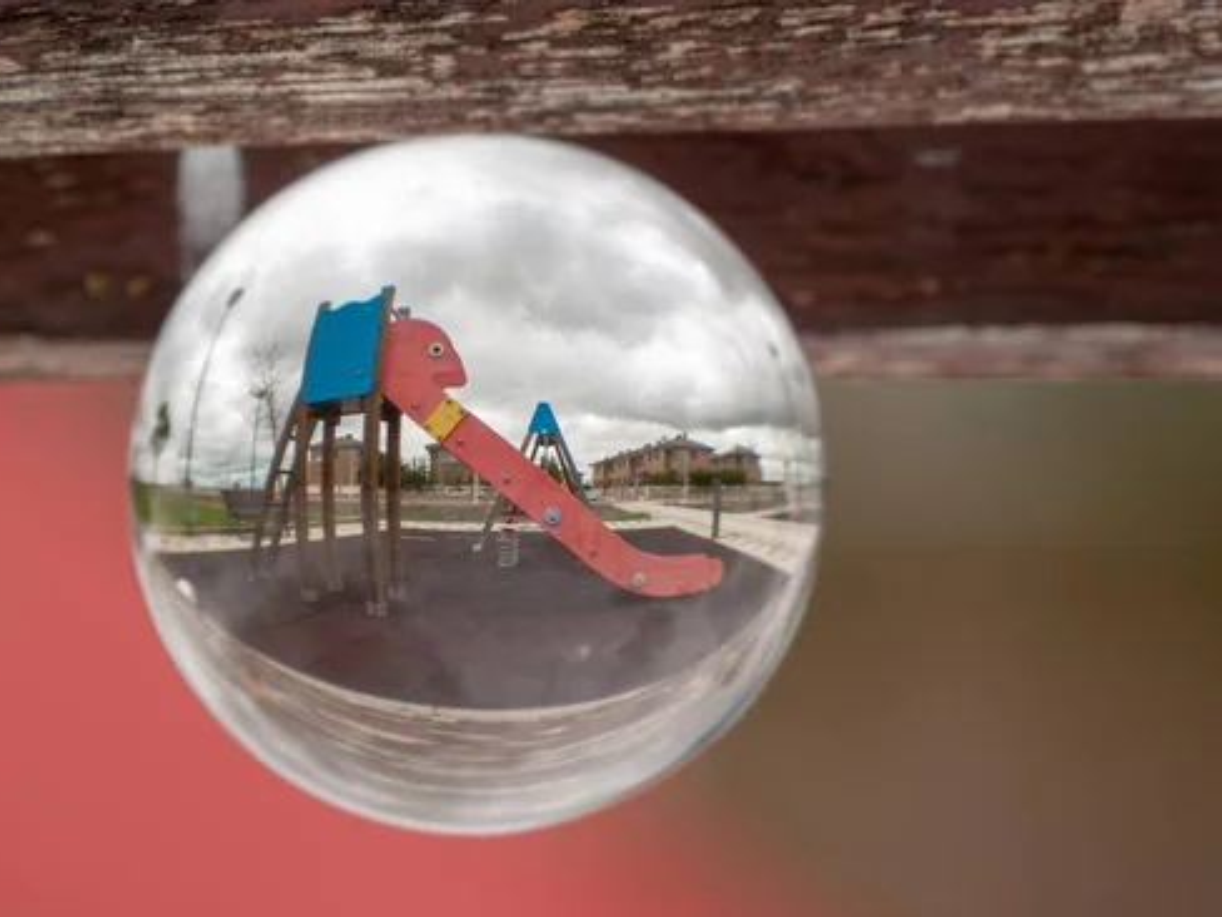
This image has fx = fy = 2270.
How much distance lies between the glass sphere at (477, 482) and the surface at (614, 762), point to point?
1.8 inches

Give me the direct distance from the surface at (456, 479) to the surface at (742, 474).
1.4 inches

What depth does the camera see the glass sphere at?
9.9 inches

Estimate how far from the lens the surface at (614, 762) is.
11.0 inches

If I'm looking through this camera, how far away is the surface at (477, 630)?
10.2 inches

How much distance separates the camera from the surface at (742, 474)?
10.4 inches

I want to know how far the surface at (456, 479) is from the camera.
9.9 inches

